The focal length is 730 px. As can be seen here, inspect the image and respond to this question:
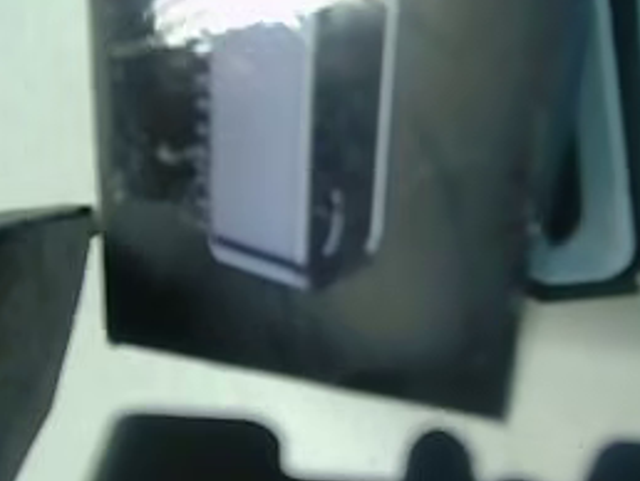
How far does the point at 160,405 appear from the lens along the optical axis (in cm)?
13.8

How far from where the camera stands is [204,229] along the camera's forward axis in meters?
0.094

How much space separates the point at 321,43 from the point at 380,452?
7.1cm

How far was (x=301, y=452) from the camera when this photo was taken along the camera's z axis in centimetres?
12.8

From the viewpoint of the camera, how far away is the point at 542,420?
11.4cm

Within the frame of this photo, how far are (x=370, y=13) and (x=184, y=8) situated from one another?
0.022 meters

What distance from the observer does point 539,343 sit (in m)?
0.112

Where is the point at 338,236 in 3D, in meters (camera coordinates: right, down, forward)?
(0.002, 0.000, 0.090)

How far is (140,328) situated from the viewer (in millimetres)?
97

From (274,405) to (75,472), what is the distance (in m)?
0.048

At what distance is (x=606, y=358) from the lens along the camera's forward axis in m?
0.109

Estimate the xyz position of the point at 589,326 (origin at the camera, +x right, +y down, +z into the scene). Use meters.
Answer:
(0.041, 0.013, 0.109)

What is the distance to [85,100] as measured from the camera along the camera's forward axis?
0.128m

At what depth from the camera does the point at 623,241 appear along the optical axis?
0.336 feet

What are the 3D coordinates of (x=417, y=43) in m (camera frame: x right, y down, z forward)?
(0.011, -0.022, 0.082)
